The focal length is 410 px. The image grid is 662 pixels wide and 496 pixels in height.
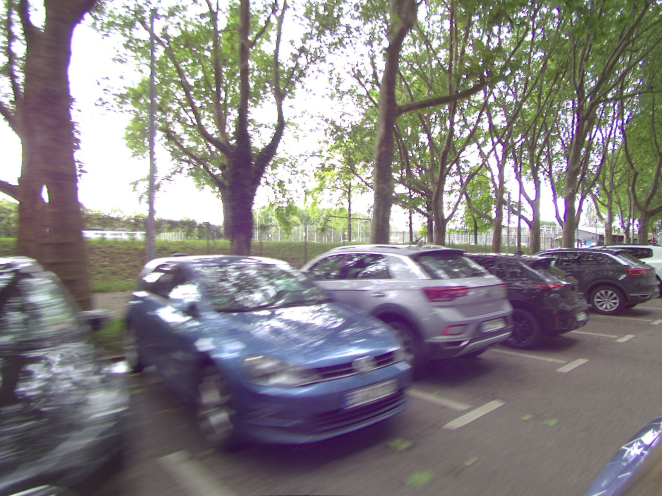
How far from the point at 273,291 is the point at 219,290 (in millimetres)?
1411

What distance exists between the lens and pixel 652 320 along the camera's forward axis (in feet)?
28.8

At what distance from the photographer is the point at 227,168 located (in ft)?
52.6

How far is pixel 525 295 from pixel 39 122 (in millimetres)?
7625

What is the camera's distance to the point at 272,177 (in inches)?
1344

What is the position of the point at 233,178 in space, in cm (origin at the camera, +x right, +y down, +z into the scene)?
(-377, -256, 1561)

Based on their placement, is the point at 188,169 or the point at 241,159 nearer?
the point at 241,159

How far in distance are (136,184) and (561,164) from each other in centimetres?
4546

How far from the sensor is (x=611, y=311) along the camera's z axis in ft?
32.5

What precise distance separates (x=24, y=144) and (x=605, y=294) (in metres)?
31.5

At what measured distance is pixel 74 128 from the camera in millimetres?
5931

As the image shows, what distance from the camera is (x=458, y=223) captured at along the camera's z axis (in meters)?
52.3

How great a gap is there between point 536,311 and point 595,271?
493 cm

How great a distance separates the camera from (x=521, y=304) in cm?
655

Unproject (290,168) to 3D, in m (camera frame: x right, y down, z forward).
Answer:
(-3.44, -6.34, 33.90)

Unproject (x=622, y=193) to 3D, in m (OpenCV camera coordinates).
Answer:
(36.64, -6.67, 54.16)

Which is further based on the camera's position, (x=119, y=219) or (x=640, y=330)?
(x=119, y=219)

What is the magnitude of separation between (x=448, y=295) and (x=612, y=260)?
7.44m

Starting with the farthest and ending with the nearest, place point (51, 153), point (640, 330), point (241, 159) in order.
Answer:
point (241, 159)
point (640, 330)
point (51, 153)

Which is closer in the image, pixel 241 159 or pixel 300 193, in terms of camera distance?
pixel 241 159

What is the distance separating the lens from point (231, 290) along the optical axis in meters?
5.87

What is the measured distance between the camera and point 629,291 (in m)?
9.82

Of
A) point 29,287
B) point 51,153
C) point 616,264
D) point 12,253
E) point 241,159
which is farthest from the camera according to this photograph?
point 241,159
